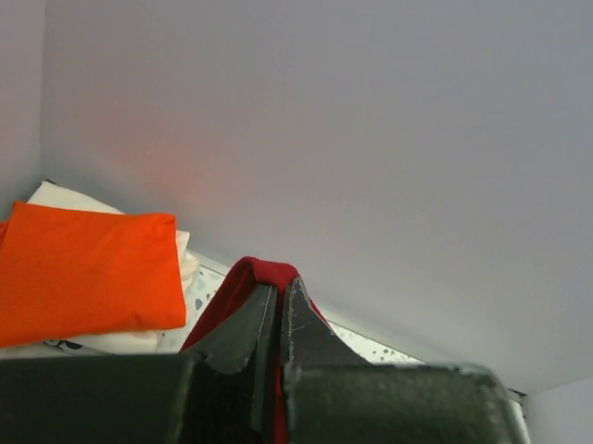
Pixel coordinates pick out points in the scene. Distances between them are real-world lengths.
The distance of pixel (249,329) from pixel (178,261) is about 53.6 centimeters.
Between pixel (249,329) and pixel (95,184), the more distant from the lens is pixel (95,184).
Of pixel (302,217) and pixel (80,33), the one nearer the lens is pixel (80,33).
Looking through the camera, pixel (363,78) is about 42.1 centimeters away.
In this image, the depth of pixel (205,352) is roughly 7.4 centimeters.
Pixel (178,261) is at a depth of 58.9 centimeters.
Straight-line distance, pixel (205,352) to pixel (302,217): 51.8 centimeters.
